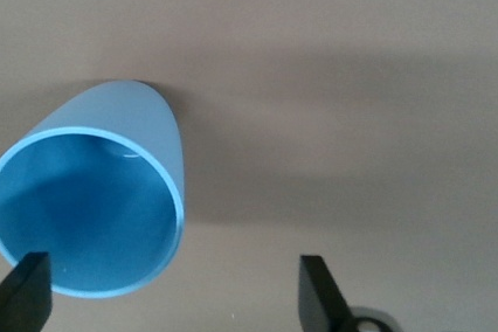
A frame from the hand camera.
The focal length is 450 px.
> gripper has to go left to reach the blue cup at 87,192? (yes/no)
yes
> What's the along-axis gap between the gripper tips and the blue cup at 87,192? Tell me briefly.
To be level with the blue cup at 87,192, the gripper must still advance 7.5 centimetres.
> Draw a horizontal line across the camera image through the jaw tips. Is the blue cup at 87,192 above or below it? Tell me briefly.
The blue cup at 87,192 appears above the jaw tips in the camera image.
